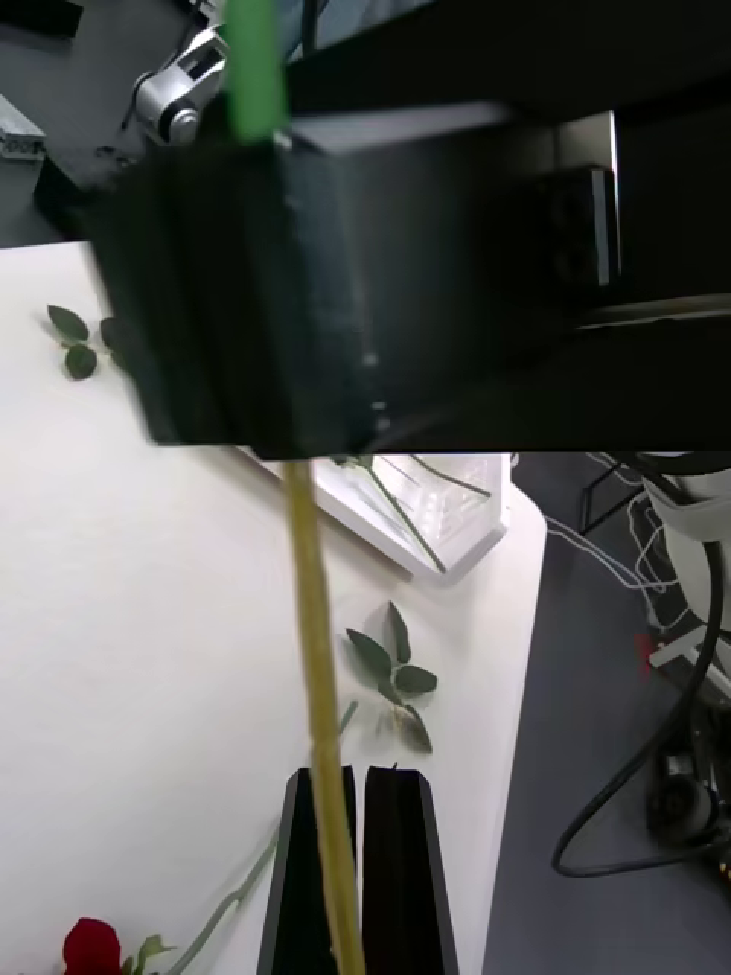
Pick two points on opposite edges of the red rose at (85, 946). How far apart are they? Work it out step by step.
True size ~ 2.4 cm
Opposite edges: (64, 946), (119, 946)
Apparent size = 119 - 64 = 55 px
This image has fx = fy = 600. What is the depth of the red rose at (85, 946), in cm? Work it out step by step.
Distance from the camera = focal length * true size / apparent size = 600 * 2.4 / 55 = 26.2 cm
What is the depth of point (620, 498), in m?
3.530
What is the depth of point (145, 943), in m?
0.309
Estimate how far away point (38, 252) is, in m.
0.647
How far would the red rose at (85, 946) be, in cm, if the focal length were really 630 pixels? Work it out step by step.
Distance from the camera = focal length * true size / apparent size = 630 * 2.4 / 55 = 27.5 cm
